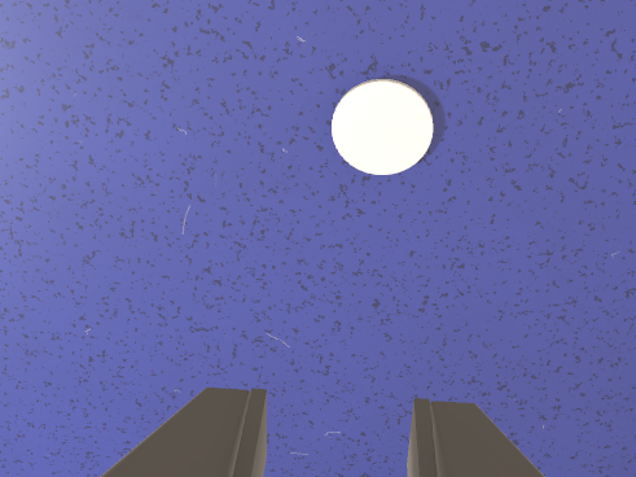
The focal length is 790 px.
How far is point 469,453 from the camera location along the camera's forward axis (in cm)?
9.1

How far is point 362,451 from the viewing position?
10.18 inches

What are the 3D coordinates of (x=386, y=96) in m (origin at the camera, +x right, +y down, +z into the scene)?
(0.017, -0.035, 0.194)

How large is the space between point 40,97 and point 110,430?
11.5 centimetres

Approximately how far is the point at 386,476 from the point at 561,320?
0.081 metres

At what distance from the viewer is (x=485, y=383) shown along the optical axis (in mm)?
240

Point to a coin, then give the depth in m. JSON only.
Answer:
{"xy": [382, 127], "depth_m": 0.198}

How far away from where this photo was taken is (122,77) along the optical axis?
0.199 metres

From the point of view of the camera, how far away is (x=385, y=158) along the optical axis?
202 mm

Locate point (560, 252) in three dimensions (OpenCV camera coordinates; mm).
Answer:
(66, 4, 215)

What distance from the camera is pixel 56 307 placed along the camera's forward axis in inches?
9.37

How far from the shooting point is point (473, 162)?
20.3 centimetres

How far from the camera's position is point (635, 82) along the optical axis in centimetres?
18.9
